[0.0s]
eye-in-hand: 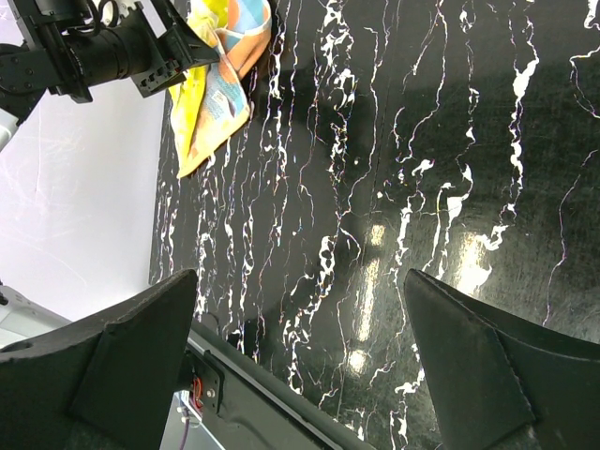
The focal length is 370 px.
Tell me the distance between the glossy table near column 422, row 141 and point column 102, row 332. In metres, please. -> 0.321
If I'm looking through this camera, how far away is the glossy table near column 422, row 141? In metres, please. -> 0.342
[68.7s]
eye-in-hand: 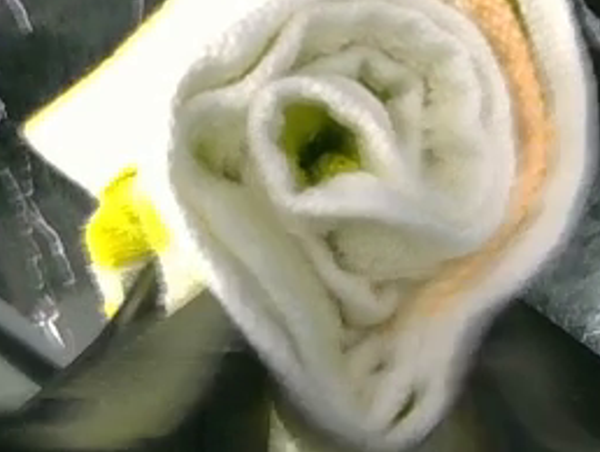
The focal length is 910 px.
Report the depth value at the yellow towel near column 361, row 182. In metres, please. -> 0.099
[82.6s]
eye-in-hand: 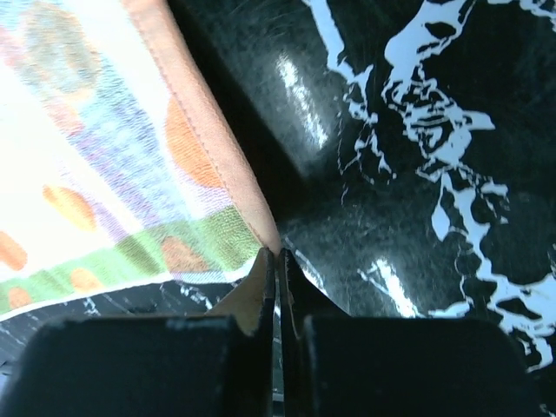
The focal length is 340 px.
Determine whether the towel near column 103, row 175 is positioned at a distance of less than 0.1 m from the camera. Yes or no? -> No.
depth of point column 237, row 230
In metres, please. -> 0.160
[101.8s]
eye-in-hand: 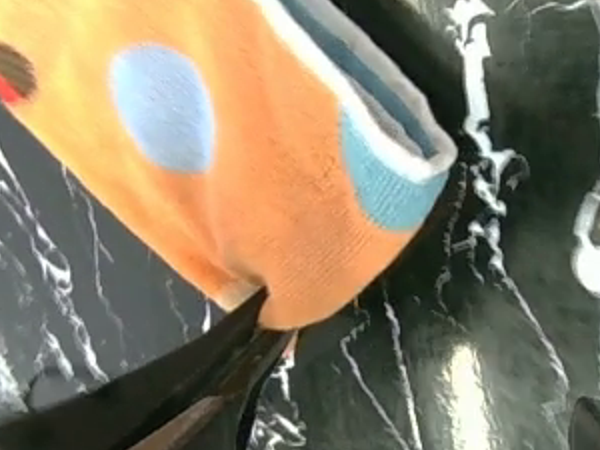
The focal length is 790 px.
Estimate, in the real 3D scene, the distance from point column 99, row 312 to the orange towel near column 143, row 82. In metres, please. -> 0.172
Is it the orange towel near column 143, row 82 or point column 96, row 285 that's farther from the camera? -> point column 96, row 285
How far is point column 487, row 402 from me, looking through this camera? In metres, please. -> 0.245
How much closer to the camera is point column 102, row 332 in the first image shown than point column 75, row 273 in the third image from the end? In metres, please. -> 0.196
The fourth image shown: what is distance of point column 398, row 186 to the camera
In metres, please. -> 0.203
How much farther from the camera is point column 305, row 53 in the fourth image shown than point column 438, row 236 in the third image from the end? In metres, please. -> 0.104
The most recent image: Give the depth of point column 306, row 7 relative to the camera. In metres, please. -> 0.207
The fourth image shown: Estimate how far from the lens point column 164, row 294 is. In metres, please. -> 0.344
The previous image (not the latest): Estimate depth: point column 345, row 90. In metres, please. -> 0.116
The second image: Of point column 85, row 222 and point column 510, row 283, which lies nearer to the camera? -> point column 510, row 283
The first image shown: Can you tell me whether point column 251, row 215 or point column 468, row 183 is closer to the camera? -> point column 468, row 183
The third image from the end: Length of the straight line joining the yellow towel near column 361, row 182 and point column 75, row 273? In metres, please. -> 0.195
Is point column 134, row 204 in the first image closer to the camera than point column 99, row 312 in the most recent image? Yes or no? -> No.
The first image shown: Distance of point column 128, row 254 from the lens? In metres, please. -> 0.838
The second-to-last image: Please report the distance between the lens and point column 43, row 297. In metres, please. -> 0.299
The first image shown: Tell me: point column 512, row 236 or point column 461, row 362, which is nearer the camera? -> point column 461, row 362
